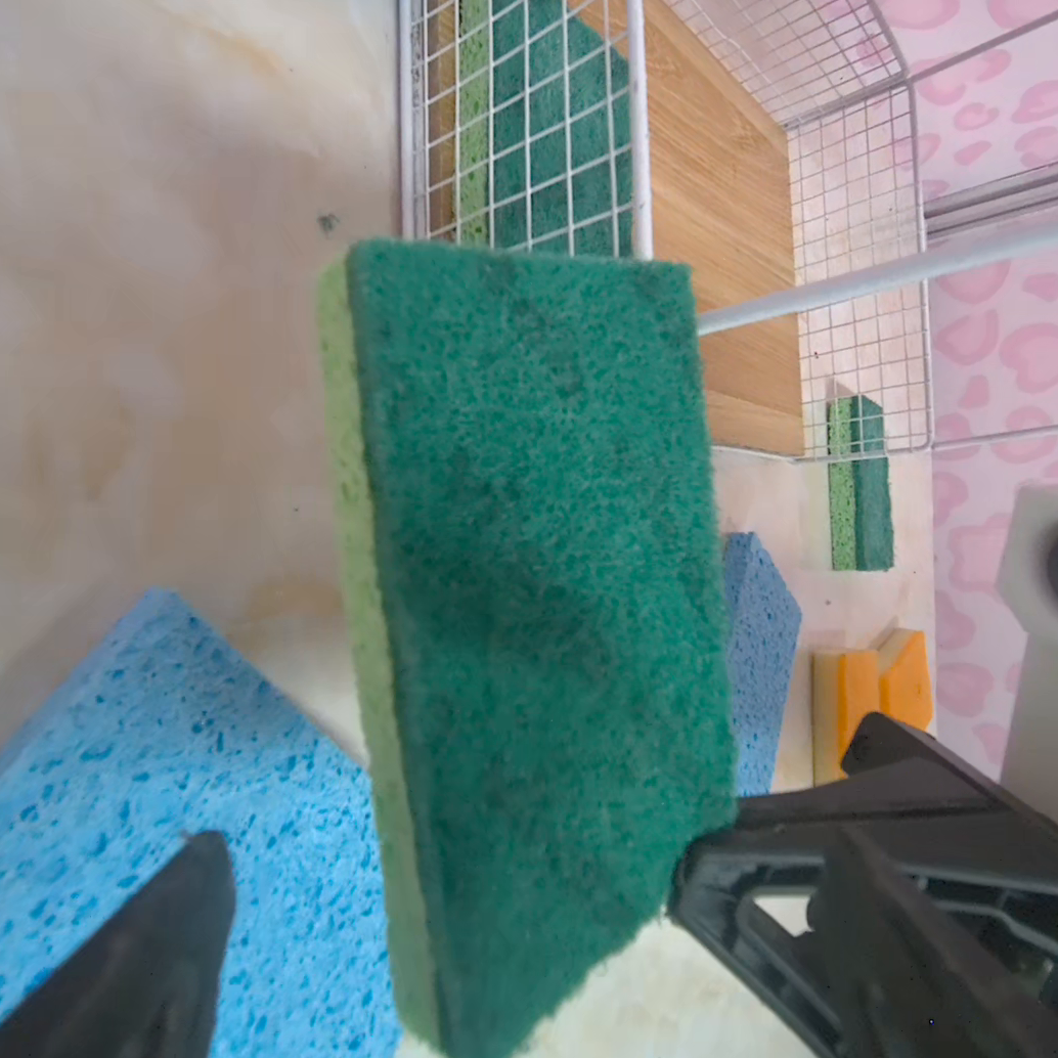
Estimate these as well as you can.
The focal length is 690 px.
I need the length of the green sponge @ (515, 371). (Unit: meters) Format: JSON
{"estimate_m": 0.113}
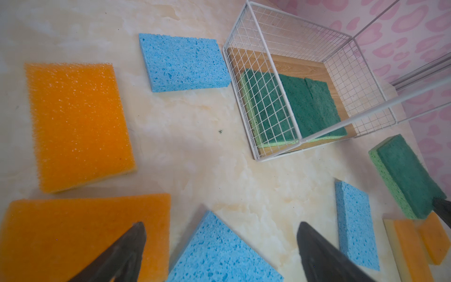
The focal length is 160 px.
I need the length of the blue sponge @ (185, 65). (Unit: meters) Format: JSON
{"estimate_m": 0.118}
